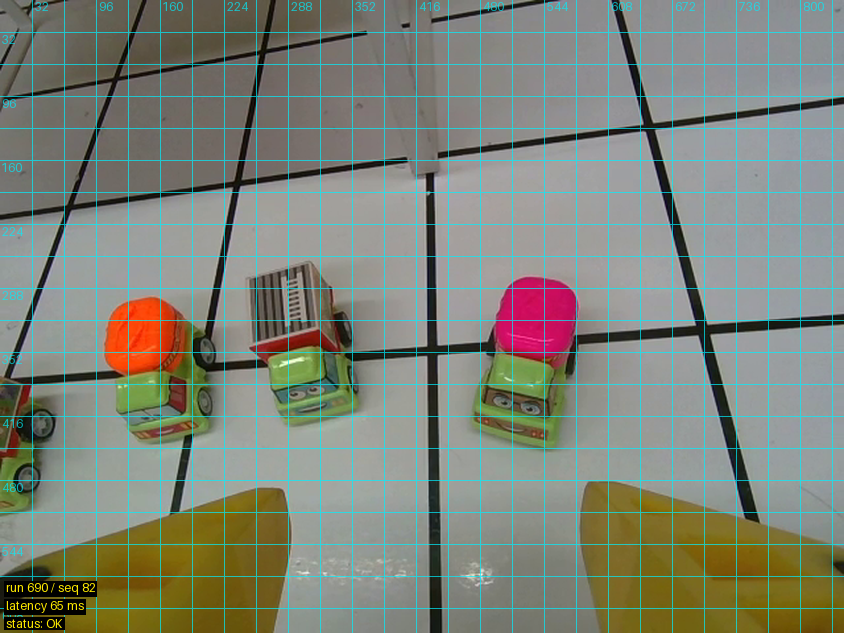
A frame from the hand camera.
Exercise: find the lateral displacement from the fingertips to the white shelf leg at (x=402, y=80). left: 0.010 m
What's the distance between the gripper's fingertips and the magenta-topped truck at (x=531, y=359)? 0.083 m
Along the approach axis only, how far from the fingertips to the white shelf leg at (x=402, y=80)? 0.146 m
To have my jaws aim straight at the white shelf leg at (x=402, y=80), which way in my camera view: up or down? up
